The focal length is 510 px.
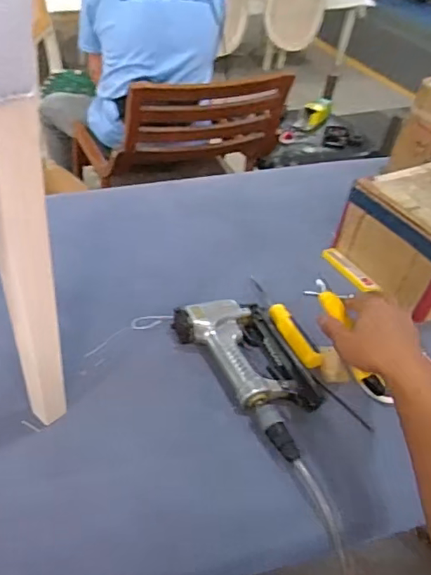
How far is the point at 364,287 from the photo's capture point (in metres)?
0.871

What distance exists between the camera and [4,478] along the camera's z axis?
1.658 feet

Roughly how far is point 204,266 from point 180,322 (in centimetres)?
22.9

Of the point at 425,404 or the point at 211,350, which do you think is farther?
the point at 211,350

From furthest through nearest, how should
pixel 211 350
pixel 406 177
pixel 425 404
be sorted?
1. pixel 406 177
2. pixel 211 350
3. pixel 425 404

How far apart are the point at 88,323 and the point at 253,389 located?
255 mm

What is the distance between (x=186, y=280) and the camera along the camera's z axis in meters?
0.848

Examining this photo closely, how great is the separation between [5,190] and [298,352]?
453mm

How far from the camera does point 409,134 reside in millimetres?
1076

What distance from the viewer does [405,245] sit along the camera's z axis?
0.821 m

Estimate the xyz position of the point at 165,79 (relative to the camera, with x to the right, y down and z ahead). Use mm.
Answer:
(-183, -637, 1702)

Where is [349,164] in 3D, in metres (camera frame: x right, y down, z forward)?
(0.257, -0.238, 1.158)

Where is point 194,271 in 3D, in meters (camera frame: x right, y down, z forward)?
(-0.045, -0.020, 0.887)

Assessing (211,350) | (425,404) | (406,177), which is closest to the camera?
(425,404)

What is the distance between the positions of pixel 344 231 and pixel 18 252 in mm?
623

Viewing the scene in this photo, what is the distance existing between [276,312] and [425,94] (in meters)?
0.532

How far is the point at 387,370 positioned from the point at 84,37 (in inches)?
62.79

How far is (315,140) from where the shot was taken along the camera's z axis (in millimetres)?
2121

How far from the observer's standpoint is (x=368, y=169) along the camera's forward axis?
3.729 feet

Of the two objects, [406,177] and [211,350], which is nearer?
[211,350]

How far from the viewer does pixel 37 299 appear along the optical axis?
0.459 meters

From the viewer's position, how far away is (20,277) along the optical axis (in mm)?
441
